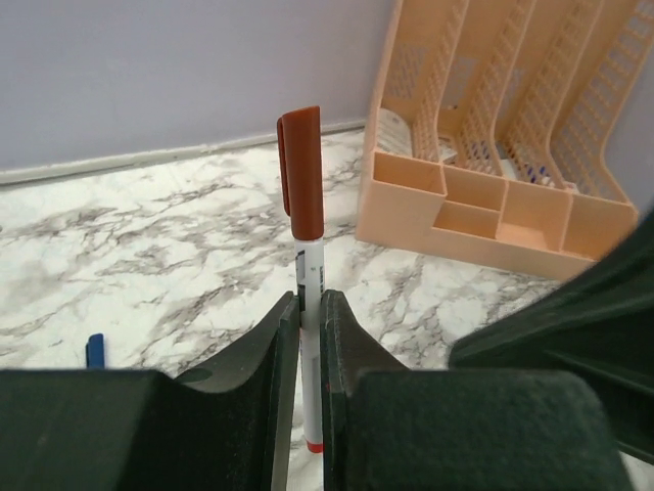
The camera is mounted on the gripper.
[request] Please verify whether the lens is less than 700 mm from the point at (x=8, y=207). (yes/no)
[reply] Yes
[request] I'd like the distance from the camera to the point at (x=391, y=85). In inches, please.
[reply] 26.5
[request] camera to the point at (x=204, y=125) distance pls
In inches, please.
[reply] 22.8
